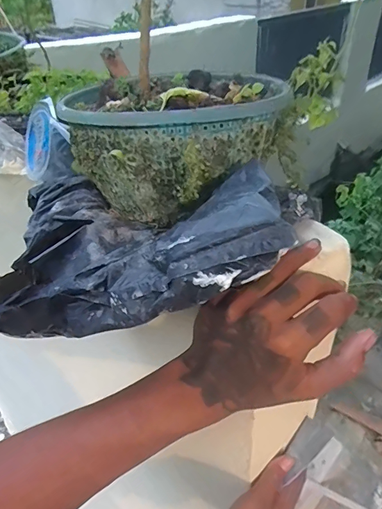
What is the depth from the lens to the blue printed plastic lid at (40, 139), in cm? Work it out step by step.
Edge pixels: (40, 100), (35, 181)
True span across the line of sight ~ 8.0 cm
Span in pixels = sqrt((40 - 35)**2 + (181 - 100)**2) = 81 px
Focal length ~ 410 px
Depth = focal length * true span / span in pixels = 410 * 8.0 / 81 = 40.5 cm
